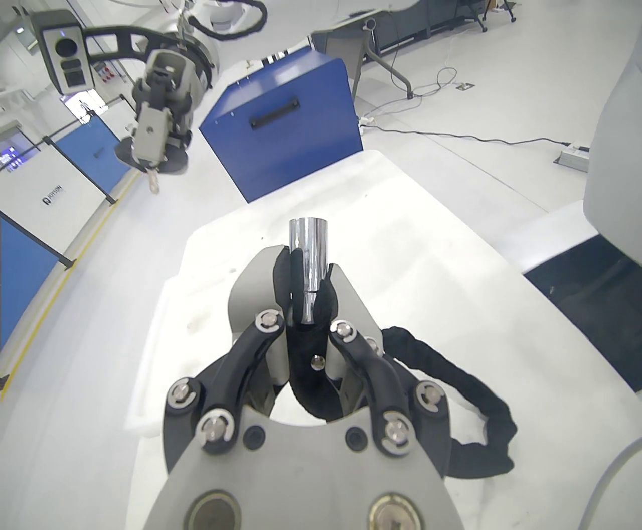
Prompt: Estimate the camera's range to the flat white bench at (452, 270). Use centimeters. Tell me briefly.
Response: 33.9 cm from the camera.

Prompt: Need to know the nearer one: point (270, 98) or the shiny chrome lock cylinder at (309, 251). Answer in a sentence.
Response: The shiny chrome lock cylinder at (309, 251) is nearer the lens.

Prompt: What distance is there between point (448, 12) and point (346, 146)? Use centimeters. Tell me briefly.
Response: Best guess: 428.0 cm.

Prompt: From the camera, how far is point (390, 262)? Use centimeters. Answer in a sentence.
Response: It's about 38.8 cm away.

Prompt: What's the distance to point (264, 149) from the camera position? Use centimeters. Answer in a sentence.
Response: The depth is 67.5 cm.

